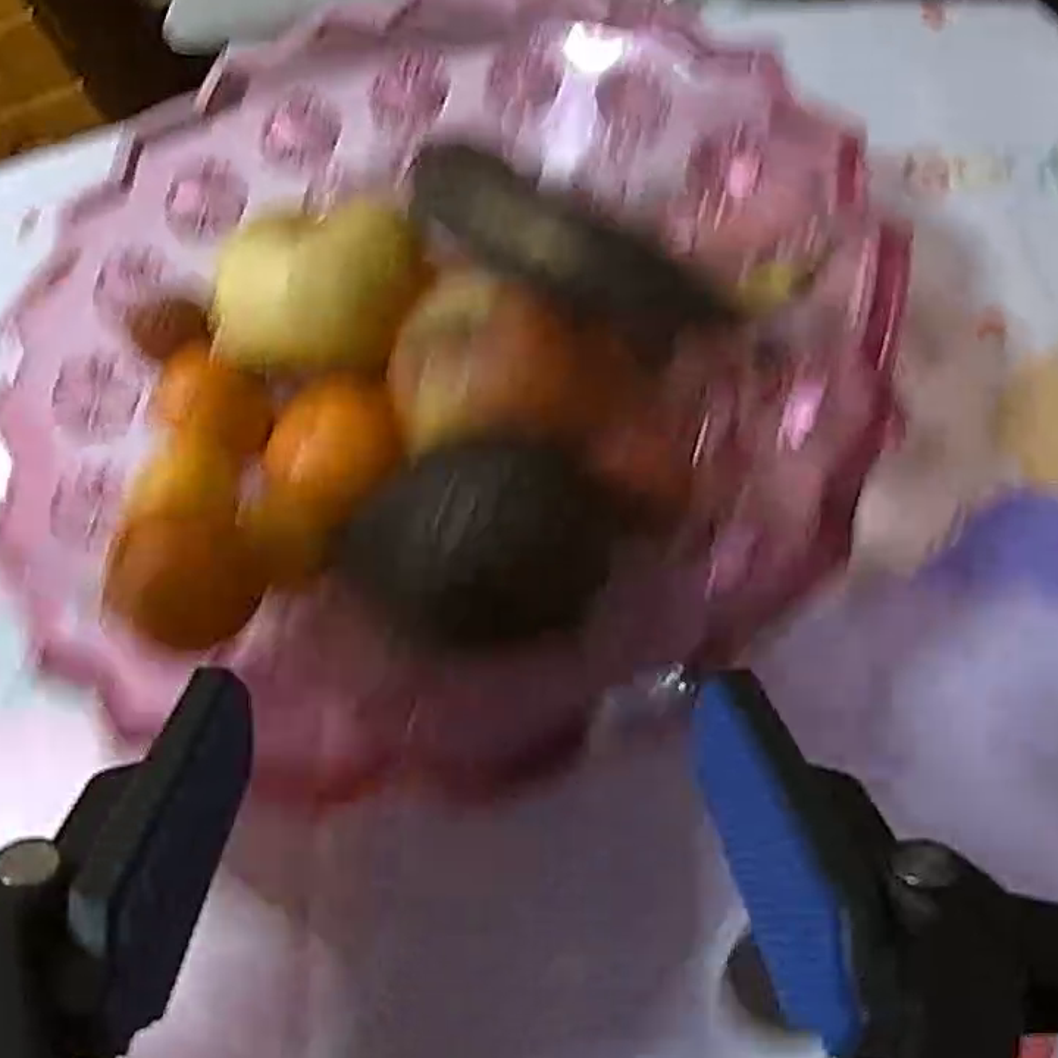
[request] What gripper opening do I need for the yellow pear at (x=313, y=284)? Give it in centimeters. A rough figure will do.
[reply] 7
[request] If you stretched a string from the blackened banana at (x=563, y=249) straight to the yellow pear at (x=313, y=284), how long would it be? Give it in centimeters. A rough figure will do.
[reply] 8
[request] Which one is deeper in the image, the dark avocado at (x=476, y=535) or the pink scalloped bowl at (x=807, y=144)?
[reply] pink scalloped bowl
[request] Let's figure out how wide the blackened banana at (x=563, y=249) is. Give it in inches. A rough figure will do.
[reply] 1
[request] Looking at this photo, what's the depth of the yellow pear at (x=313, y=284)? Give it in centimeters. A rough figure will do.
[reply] 26
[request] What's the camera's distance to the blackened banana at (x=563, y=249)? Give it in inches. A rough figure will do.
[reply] 8
